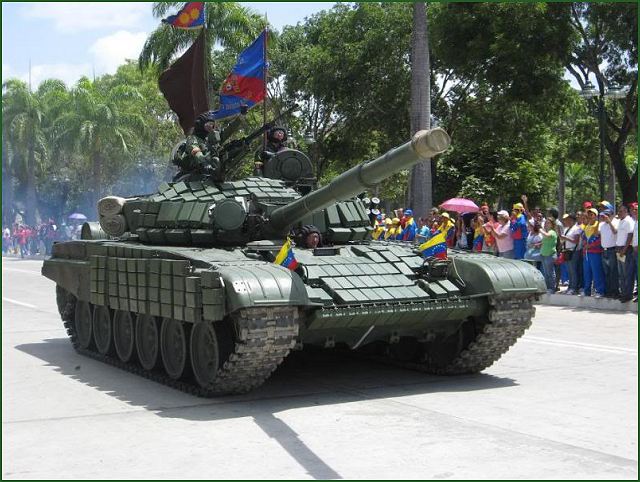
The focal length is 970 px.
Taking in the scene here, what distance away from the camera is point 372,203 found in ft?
41.1

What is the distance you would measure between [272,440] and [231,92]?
1204 centimetres

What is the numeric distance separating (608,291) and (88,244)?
9934 millimetres

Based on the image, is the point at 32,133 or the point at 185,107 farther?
the point at 32,133

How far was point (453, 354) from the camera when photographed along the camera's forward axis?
1105cm

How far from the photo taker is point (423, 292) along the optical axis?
10227 mm

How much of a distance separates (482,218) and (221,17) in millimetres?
16708

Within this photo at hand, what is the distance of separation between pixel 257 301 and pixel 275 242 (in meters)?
2.34

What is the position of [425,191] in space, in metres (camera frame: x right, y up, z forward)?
(2.36, 1.11, 21.77)

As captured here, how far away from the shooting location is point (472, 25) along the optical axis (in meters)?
27.4

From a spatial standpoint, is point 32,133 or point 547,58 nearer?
point 547,58

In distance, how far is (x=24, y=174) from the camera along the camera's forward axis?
2317 inches

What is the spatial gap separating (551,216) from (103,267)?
412 inches

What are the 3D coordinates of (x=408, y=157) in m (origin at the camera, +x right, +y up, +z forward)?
(0.74, 0.70, 8.10)

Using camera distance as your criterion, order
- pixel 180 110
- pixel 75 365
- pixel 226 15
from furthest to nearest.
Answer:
pixel 226 15
pixel 180 110
pixel 75 365

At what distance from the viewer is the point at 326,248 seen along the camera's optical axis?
1098cm

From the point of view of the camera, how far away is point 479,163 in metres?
37.2

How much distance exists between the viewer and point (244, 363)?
9320mm

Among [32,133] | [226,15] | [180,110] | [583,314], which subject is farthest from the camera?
[32,133]

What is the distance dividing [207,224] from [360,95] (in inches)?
966

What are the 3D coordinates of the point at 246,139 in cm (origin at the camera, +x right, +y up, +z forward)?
(-96, 133, 1269)

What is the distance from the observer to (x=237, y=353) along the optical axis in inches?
362

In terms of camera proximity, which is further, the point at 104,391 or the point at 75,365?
the point at 75,365
